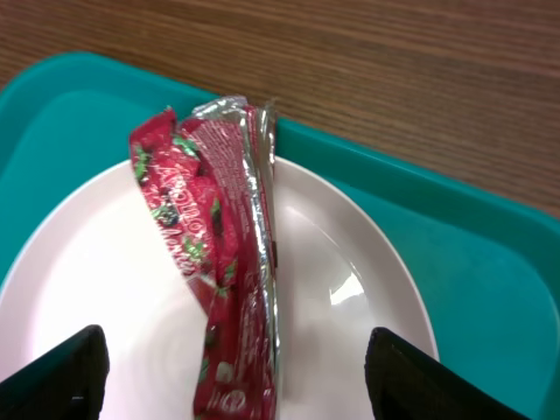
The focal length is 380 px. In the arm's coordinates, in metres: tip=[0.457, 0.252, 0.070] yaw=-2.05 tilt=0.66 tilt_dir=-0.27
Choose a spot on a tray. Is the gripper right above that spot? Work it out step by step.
Tray: pixel (513, 279)
Spot straight below the gripper: (253, 330)
Error right in the picture ≈ 0.105 m
Error up in the picture ≈ 0.020 m
Picture right, in the arm's axes = (cos(yaw), sin(yaw)) = (cos(-2.05), sin(-2.05)) = (-0.461, -0.887)
Picture up, in the arm's axes = (-sin(yaw), cos(yaw)) = (0.887, -0.461)
Move = error right * picture right + error up * picture up = 0.105 * (-0.461, -0.887) + 0.020 * (0.887, -0.461) = (-0.031, -0.102) m
New position = tip + move = (0.457, 0.252) + (-0.031, -0.102) = (0.426, 0.150) m
Distance to move = sqrt((-0.031)^2 + (-0.102)^2) = 0.107 m
Lined up (within 0.02 m)? 0.107 >= 0.02, so no
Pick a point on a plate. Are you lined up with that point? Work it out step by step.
Plate: pixel (93, 274)
Spot straight below the gripper: (253, 330)
Error right in the picture ≈ -0.079 m
Error up in the picture ≈ 0.021 m
Picture right, in the arm's axes = (cos(yaw), sin(yaw)) = (cos(-2.05), sin(-2.05)) = (-0.461, -0.887)
Picture up, in the arm's axes = (-sin(yaw), cos(yaw)) = (0.887, -0.461)
Move = error right * picture right + error up * picture up = -0.079 * (-0.461, -0.887) + 0.021 * (0.887, -0.461) = (0.055, 0.060) m
New position = tip + move = (0.457, 0.252) + (0.055, 0.060) = (0.512, 0.312) m
Distance to move = sqrt(0.055^2 + 0.060^2) = 0.081 m
Lined up (within 0.02 m)? 0.081 >= 0.02, so no
